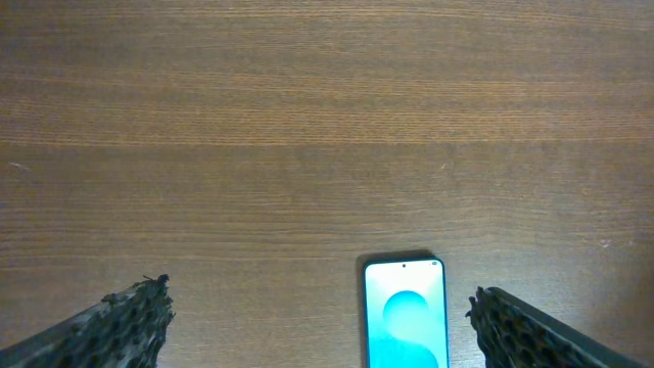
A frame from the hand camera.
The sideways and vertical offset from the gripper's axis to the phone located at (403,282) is 7 centimetres right and 14 centimetres down.
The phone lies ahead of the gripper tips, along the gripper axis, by 16 centimetres.
